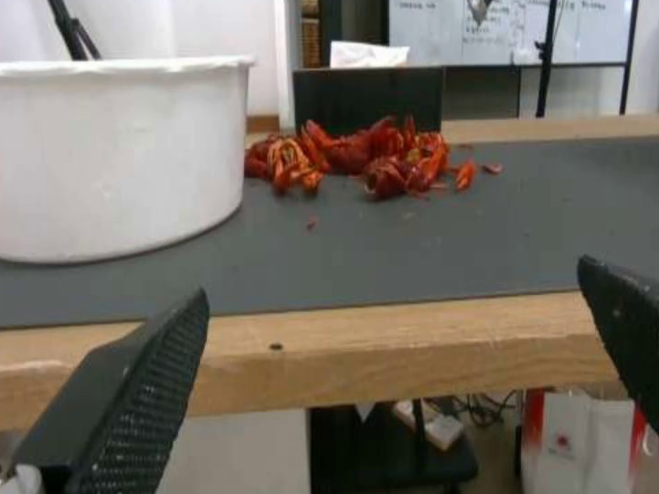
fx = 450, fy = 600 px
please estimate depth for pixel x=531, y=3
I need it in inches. ~94.6in
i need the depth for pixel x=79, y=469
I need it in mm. ~67mm
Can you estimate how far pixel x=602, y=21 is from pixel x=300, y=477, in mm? ~2507mm
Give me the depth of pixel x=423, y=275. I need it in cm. ~25.0cm
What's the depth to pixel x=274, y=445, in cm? ~101.8cm
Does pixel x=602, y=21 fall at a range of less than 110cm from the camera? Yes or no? No
